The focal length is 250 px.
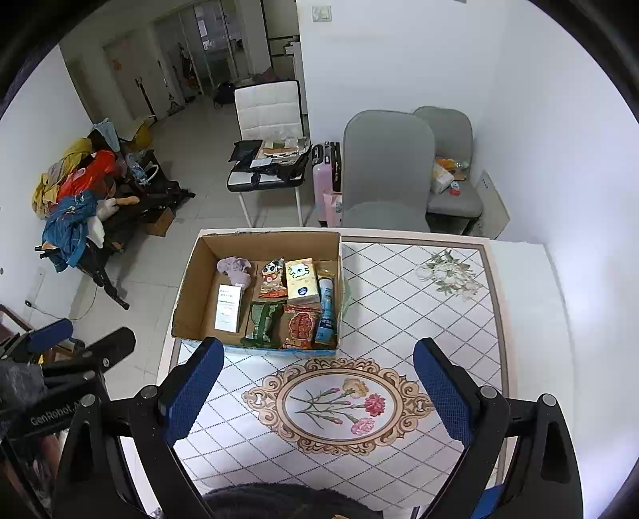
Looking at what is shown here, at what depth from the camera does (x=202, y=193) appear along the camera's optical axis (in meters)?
1.955

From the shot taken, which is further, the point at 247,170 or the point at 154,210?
the point at 154,210

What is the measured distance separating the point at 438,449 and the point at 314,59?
157.9cm

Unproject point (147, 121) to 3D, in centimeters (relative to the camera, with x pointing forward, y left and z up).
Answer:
(314.4, 316.7, 279.0)

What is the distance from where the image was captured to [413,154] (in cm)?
89.4

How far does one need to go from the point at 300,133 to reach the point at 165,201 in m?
1.185

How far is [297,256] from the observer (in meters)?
0.617

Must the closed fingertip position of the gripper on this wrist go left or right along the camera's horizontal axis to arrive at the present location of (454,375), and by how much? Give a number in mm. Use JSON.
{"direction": "right", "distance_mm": 53}

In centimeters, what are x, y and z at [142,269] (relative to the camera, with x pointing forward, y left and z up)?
(158.8, 138.1, 1.1)

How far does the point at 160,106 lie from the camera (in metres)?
3.146

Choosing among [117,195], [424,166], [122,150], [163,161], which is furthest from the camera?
[163,161]

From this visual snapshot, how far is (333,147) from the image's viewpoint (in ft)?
4.186

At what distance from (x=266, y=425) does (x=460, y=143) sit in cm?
157.0

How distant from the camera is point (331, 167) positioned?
1.198 m

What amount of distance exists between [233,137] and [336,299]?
8.801ft

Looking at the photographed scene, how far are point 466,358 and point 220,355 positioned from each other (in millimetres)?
568

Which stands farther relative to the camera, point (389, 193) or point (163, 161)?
point (163, 161)

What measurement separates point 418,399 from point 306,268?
15.32 inches

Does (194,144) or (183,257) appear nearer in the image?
(183,257)

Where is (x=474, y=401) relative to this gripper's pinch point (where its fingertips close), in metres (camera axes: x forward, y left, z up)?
(-0.065, -0.054, -0.009)

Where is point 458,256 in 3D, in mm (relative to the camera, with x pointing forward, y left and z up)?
(614, -400, 41)

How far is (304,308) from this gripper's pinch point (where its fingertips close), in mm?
402

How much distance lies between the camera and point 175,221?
5.933 ft

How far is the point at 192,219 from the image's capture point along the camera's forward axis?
179.5cm

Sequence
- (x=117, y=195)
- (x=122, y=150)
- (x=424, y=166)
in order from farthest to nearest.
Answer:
(x=122, y=150) → (x=117, y=195) → (x=424, y=166)

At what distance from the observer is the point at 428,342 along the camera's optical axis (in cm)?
10.4

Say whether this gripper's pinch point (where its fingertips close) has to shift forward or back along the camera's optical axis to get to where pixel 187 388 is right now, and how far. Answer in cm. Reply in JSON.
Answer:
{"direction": "back", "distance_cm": 5.2}
